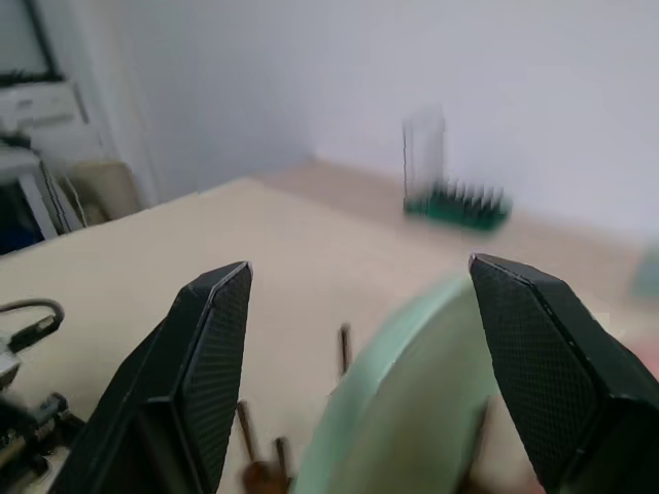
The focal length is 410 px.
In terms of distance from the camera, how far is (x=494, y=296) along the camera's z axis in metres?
0.090

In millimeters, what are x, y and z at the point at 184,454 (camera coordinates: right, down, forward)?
(-21, 32, 61)

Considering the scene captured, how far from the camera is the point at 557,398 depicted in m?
0.066

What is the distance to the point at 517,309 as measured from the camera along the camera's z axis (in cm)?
7.8

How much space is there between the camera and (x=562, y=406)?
6.4cm

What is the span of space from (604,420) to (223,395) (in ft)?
0.201

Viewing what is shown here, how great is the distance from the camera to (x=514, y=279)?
0.265 feet

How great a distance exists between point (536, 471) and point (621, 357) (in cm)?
2.7

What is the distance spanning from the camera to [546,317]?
69mm

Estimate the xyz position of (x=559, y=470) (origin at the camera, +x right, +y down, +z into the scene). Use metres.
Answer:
(0.039, 0.037, 0.066)

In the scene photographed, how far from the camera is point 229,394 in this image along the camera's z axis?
7.8 centimetres

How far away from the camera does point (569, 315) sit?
68 mm

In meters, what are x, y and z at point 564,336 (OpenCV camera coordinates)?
(0.039, 0.015, 0.065)

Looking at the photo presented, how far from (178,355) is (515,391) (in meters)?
0.063

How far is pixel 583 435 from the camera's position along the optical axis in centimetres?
6.1

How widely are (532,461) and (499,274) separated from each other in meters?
0.036
